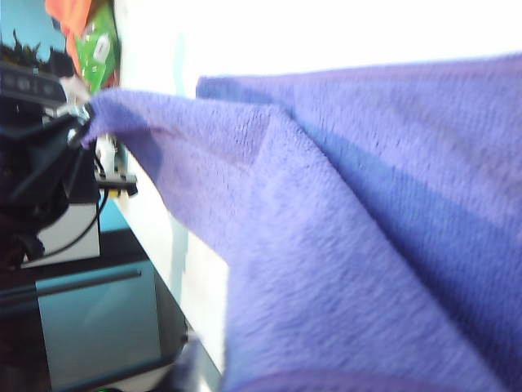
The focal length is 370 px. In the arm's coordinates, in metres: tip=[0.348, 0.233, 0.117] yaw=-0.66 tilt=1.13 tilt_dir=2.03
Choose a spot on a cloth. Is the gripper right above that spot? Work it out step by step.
Cloth: pixel (367, 244)
Going straight down, the gripper lands at: (340, 313)
Gap right in the picture ≈ -0.013 m (as if seen from straight overhead; perspective puts the point's pixel right of the landing spot)
Gap up in the picture ≈ 0.015 m
Picture right, in the arm's axes = (cos(yaw), sin(yaw)) = (cos(-0.66), sin(-0.66)) = (0.790, -0.613)
Picture up, in the arm's axes = (-sin(yaw), cos(yaw)) = (0.613, 0.790)
Move = gap right × picture right + gap up × picture up = -0.013 × (0.790, -0.613) + 0.015 × (0.613, 0.790) = (-0.001, 0.020) m
Target = tip + move = (0.348, 0.233) + (-0.001, 0.020) = (0.347, 0.253) m
Length of the move = √((-0.001)² + 0.020²) = 0.02002 m
Lined up (within 0.02 m)? 0.02002 ≥ 0.02, so no
